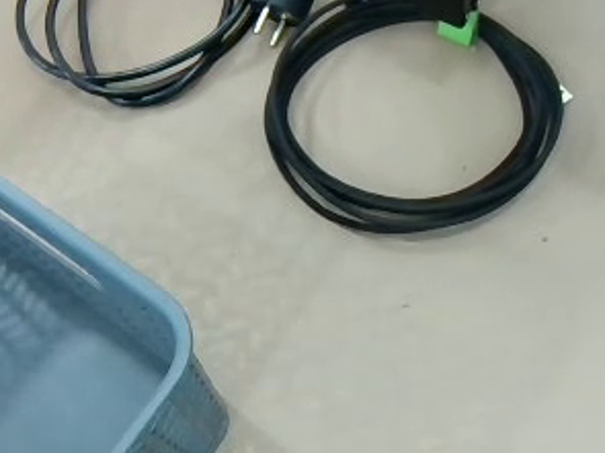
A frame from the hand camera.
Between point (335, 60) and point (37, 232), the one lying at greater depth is point (335, 60).
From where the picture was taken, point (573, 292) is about 37.5 centimetres away.
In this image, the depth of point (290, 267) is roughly 39.8 centimetres.
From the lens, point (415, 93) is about 43.7 centimetres away.
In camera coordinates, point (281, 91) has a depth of 43.6 centimetres.
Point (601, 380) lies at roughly 35.3 centimetres from the camera.
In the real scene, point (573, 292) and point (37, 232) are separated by 26.7 centimetres, point to point.
